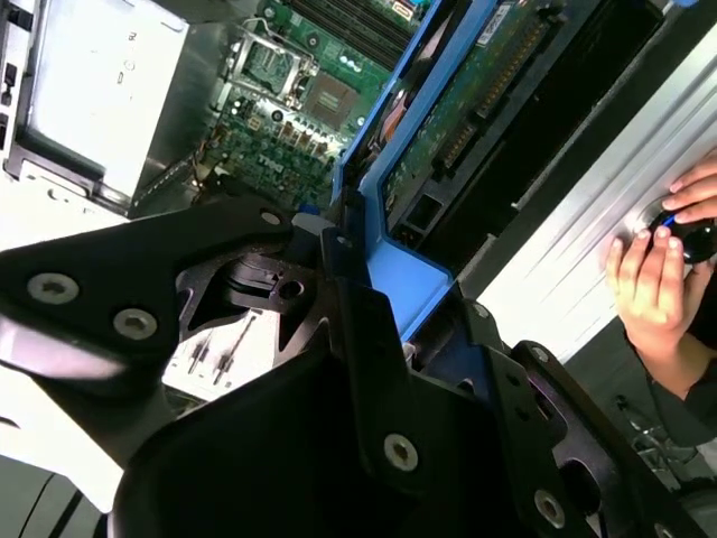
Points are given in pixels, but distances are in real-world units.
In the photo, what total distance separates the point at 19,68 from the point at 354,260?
286mm

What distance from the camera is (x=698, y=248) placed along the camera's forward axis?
0.448 m

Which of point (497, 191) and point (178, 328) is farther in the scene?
point (497, 191)

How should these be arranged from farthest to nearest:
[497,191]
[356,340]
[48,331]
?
[497,191] > [356,340] > [48,331]

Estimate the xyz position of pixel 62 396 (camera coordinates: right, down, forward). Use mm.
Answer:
(-43, 19, 64)

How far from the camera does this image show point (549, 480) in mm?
76

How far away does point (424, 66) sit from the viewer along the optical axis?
0.611ft

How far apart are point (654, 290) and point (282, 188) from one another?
1.335 feet

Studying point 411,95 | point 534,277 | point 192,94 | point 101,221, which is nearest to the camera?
point 411,95

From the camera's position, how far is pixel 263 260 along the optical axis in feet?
0.350

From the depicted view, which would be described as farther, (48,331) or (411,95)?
(411,95)

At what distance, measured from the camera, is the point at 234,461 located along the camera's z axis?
61mm

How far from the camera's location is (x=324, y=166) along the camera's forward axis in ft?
1.473

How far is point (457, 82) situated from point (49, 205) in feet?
1.016

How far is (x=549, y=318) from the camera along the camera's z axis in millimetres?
557

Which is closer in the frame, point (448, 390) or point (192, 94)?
point (448, 390)

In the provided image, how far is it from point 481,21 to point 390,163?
2.03 inches

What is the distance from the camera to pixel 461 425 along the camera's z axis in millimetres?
84

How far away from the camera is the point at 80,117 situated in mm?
292

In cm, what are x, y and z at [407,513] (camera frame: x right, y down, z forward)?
(0.7, 3.5, 6.2)

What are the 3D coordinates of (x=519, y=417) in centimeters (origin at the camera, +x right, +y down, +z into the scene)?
(3.2, 3.0, 8.7)

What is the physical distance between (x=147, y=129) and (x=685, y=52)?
33.1 cm

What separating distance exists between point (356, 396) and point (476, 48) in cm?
11.5
